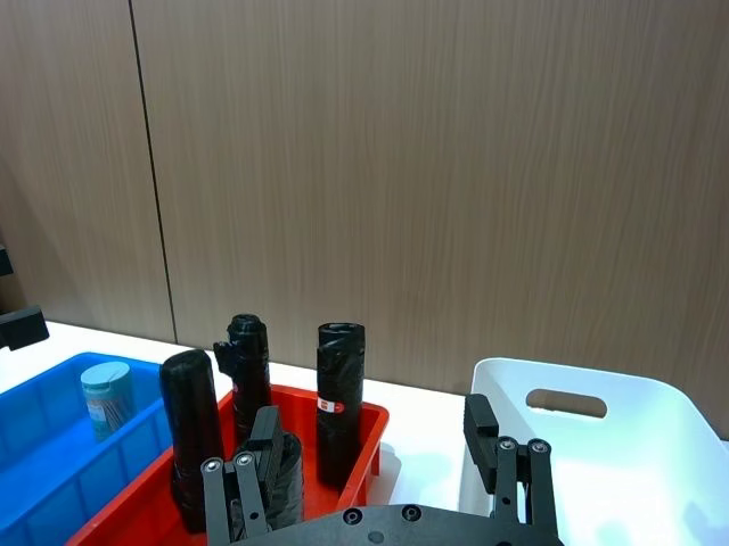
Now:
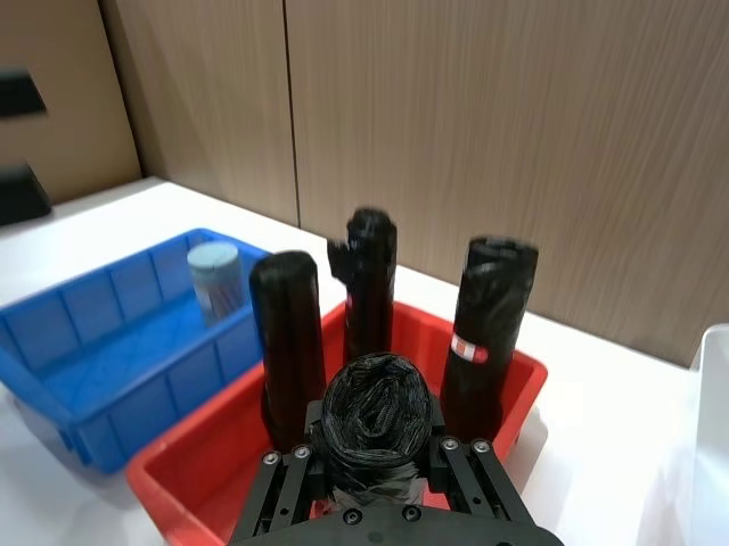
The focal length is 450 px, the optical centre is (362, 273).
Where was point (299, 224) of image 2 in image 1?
[175, 340]
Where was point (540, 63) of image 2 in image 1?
[352, 202]
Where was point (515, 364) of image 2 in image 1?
[365, 411]
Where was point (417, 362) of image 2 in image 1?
[295, 429]
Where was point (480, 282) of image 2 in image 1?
[328, 353]
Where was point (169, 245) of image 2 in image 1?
[54, 372]
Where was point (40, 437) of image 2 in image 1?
out of view
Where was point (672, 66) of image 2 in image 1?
[429, 202]
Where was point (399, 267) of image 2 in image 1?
[270, 359]
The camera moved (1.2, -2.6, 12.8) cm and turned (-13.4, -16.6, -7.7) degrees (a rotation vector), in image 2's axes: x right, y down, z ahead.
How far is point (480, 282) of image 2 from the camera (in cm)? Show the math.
Same point in image 1: (328, 353)
Lens distortion: small
Without the rotation = (328, 353) rotated by (13.4, 16.6, 7.7) degrees = (456, 251)
Shift in y = 251 - 282 = -31 px
Pixels from centre = 251 - 273 = -22 px
Depth = (focal length * move down - pixels from centre * move ahead) / shift = (450 * (-2.6) - (-22) * 12.8) / (-31) = (-1170 - (-281.6)) / (-31) = -888.4 / (-31) = 28.7 cm
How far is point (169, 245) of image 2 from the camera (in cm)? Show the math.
Same point in image 1: (54, 372)
Lens distortion: small
Without the rotation = (54, 372) rotated by (13.4, 16.6, 7.7) degrees = (218, 231)
Shift in x = 218 - 169 = 49 px
Pixels from centre = 218 - 362 = -144 px
Depth = (focal length * move right - pixels from centre * move ahead) / shift = (450 * 1.2 - (-144) * 12.8) / 49 = (540 - (-1843.2)) / 49 = 2383.2 / 49 = 48.6 cm
